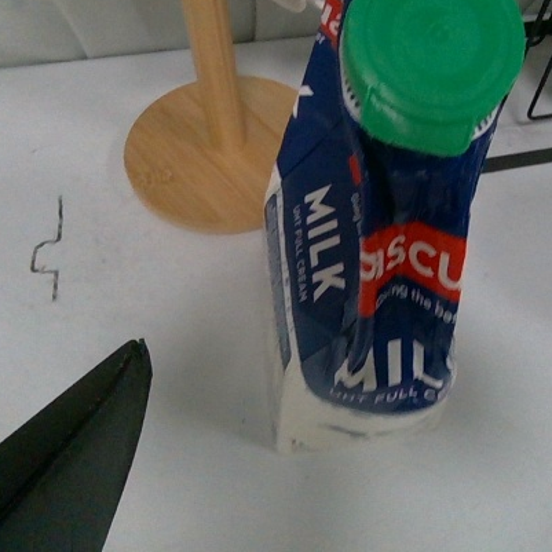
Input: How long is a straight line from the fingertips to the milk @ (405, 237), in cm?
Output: 2.3 cm
